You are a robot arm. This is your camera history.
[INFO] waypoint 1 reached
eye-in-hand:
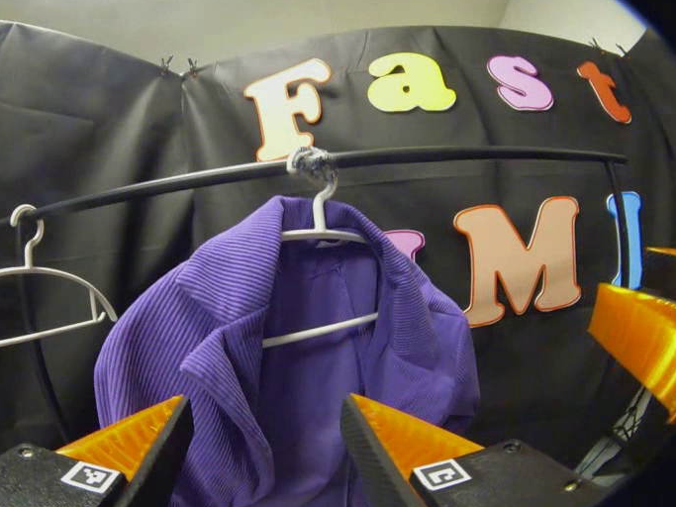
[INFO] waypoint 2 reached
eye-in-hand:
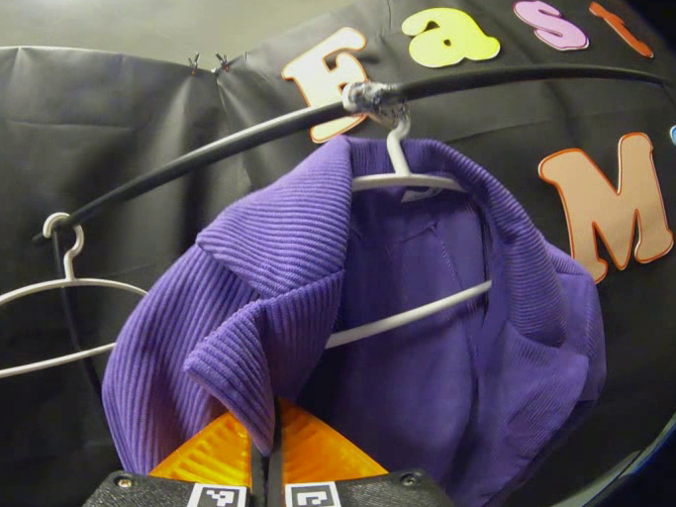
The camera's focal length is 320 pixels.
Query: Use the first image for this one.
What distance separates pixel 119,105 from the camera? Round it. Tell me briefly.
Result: 65 cm or so.
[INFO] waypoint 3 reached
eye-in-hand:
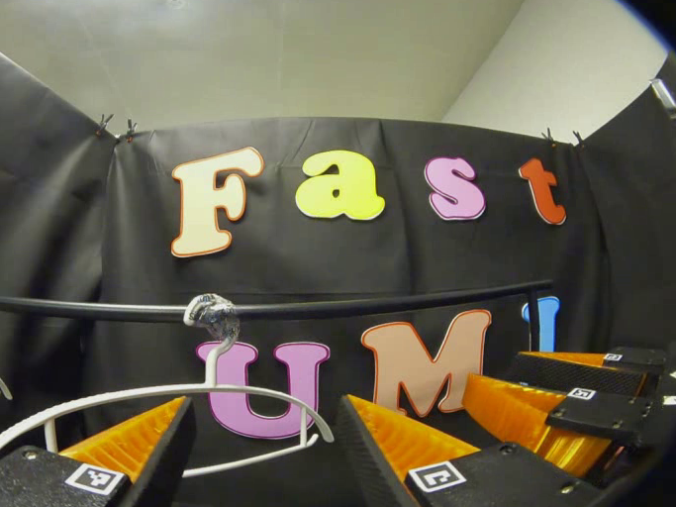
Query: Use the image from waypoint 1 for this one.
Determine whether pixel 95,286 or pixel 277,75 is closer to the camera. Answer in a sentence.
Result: Pixel 95,286 is closest.
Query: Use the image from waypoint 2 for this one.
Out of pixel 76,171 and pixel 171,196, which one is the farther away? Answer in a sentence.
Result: I'd go with pixel 171,196.
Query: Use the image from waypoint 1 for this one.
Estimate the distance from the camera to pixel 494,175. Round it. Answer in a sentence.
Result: I'd say 67 cm.
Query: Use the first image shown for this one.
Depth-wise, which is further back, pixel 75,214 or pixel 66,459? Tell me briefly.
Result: pixel 75,214
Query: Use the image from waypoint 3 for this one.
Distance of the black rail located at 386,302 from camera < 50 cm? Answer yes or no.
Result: Yes.
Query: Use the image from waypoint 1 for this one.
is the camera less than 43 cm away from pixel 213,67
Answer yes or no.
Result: No.
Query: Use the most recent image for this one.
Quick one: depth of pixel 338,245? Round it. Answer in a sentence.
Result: It's about 81 cm away.
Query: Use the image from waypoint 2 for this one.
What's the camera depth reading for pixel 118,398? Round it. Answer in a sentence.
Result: It's roughly 9 cm from the lens.
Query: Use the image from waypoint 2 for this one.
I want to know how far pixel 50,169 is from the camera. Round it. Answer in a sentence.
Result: Pixel 50,169 sits about 41 cm away.
